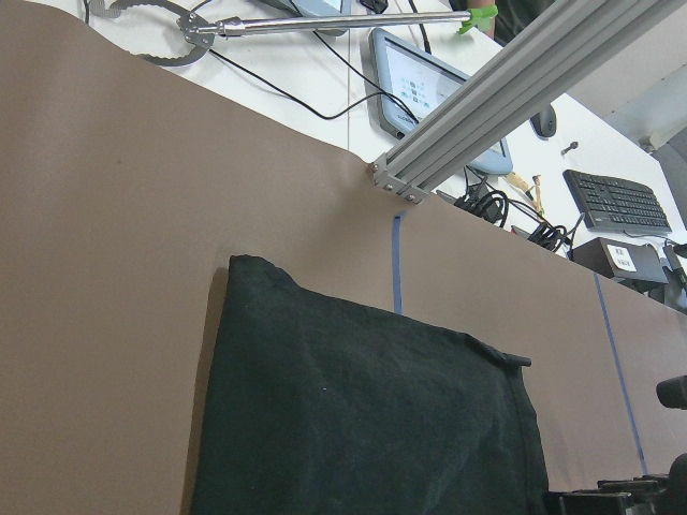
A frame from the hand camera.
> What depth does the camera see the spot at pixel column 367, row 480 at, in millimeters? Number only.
389
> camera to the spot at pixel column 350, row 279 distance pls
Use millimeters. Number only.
480
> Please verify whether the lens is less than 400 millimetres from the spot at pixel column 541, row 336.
no
